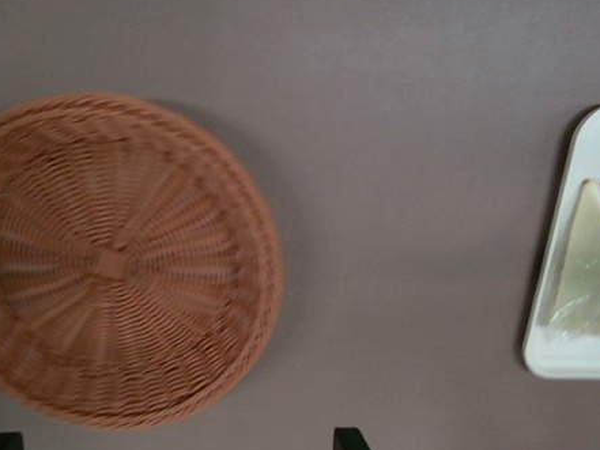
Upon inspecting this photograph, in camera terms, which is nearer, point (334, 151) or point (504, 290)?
point (334, 151)

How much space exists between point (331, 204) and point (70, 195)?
0.746 feet

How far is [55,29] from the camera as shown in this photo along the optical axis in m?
0.413

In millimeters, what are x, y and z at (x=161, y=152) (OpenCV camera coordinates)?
(-115, -59, 431)

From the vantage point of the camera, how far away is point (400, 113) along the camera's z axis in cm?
46.2

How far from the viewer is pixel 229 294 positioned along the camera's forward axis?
474mm

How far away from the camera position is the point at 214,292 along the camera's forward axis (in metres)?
0.476

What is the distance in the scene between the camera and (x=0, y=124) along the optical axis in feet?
1.241

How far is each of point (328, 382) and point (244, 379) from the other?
85 millimetres

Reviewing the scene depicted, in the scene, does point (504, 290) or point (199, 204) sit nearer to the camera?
point (199, 204)

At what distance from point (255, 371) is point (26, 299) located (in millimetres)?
226

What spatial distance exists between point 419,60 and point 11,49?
331 millimetres

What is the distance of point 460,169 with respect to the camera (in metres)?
0.482

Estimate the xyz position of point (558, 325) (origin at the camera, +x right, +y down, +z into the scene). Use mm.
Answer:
(251, 99, 533)

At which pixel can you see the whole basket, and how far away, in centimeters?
[101,258], 45.6 centimeters

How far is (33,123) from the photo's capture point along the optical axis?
0.383 metres

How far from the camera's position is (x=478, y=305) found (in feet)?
1.708

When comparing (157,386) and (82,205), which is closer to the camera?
(82,205)
